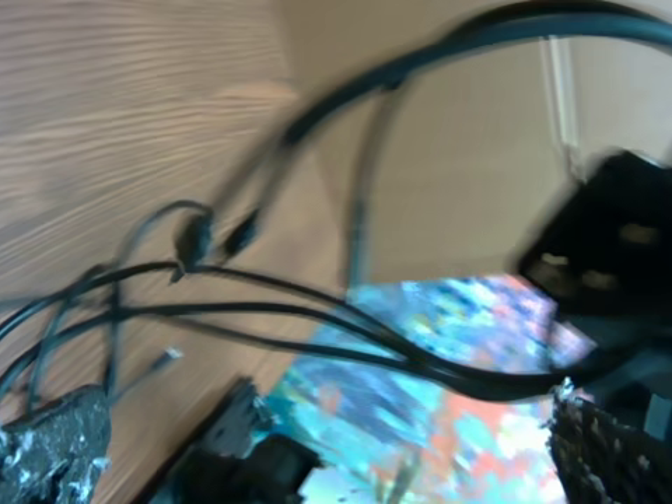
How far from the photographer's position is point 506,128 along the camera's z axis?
74.2cm

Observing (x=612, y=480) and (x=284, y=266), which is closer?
(x=612, y=480)

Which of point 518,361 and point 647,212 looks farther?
point 518,361

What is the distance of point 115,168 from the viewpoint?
482 millimetres

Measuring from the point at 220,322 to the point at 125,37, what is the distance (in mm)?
358

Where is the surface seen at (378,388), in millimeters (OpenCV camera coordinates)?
(103, 332, 1105)

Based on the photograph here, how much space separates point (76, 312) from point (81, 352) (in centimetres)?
3.8

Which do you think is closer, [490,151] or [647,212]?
[647,212]

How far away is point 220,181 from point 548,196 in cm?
53.4

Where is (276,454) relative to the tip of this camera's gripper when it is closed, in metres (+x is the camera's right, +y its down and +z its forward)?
(-0.057, 0.164, 0.347)

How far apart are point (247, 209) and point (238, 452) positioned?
332 mm

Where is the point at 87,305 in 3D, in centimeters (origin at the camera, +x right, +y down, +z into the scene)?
(-24.1, 5.2, 44.0)

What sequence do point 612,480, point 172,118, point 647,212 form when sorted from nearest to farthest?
1. point 612,480
2. point 647,212
3. point 172,118

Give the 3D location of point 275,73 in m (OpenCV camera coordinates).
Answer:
(-0.105, -0.306, 0.779)

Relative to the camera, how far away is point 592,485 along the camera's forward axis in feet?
0.271

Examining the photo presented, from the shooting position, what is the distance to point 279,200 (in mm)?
754

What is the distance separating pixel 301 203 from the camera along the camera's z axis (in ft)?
2.684

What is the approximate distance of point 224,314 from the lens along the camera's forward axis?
0.610 meters

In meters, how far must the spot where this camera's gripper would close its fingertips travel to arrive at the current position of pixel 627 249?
0.137

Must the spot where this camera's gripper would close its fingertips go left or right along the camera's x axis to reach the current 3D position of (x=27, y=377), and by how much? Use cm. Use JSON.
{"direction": "left", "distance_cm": 26.3}

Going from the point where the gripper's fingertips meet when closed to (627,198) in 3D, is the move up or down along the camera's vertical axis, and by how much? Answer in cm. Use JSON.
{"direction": "up", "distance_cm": 5.4}

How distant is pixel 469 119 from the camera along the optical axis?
0.756 m

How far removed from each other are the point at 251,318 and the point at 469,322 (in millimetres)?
487

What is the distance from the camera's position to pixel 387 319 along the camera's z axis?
1012 millimetres

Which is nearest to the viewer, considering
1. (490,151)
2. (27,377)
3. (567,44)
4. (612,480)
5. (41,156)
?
(612,480)

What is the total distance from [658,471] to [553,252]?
0.138m

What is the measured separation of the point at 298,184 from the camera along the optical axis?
81.5 centimetres
